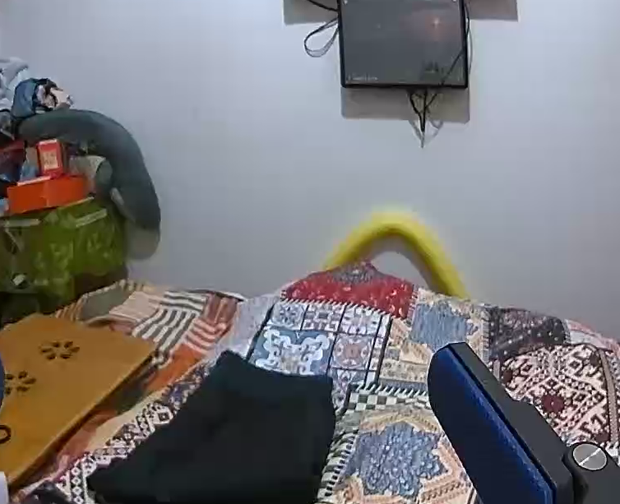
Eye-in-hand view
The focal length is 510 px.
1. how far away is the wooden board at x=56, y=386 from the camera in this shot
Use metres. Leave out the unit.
0.774
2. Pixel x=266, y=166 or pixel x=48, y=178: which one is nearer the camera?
pixel x=48, y=178
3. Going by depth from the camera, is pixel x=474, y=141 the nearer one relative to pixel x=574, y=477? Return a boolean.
false
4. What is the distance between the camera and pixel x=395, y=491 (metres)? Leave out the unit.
0.498
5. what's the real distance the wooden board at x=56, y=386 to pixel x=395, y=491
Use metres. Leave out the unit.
0.591
